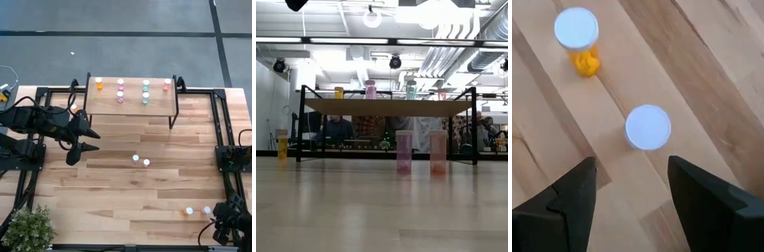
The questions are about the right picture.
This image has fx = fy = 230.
Please state the horizontal and vertical adjustment that aligns the gripper's axis with the orange bottle located at (576, 41). Round it.
=> 0.03 m to the left, 0.06 m up
Question for the scene: gripper goes 0.1 m ahead in its facing direction — is the orange bottle located at (576, 41) still beyond it? Write 1 for yes and 0 for no.
=> 0
